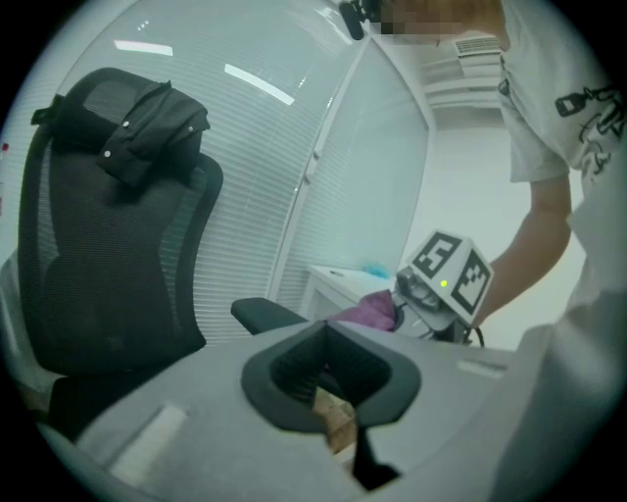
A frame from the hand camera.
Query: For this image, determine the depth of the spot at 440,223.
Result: approximately 108.9 centimetres
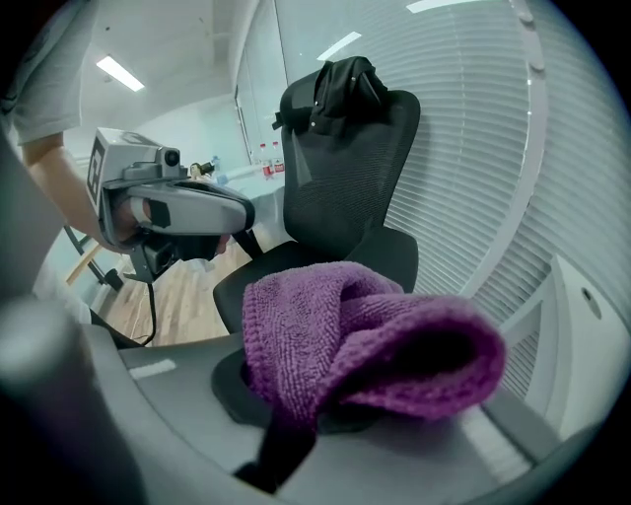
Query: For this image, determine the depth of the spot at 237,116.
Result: approximately 257.9 centimetres
